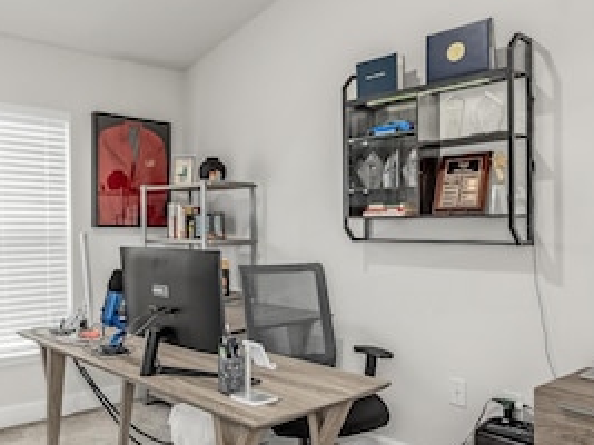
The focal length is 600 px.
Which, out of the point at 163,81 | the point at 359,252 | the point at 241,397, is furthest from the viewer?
the point at 163,81

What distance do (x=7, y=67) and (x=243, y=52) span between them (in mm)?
1561

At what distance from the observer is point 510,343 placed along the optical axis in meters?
2.91

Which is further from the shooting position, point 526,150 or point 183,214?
point 183,214

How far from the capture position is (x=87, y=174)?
13.0 feet

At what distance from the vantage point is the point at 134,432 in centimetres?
356

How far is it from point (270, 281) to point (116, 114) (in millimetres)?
1968

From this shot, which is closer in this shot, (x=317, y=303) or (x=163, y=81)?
(x=317, y=303)

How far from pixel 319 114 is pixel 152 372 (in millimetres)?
2041

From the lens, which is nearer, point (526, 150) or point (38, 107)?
point (526, 150)

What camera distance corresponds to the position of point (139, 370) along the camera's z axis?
2136 millimetres

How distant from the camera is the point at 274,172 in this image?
12.8 feet

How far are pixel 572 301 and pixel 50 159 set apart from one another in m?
3.07

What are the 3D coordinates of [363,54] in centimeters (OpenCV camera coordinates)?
(34, -93, 342)

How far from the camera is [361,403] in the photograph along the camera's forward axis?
262 cm

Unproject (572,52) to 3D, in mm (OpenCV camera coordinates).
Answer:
(1113, -713, 2719)

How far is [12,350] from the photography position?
3.56 metres

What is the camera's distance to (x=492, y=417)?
290cm

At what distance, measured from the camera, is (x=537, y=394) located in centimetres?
232

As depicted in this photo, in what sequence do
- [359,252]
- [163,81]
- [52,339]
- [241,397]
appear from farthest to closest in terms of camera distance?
[163,81]
[359,252]
[52,339]
[241,397]

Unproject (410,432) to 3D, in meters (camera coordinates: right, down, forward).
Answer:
(0.55, 1.08, 3.24)

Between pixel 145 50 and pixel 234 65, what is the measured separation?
25.2 inches

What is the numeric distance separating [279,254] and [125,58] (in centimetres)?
181
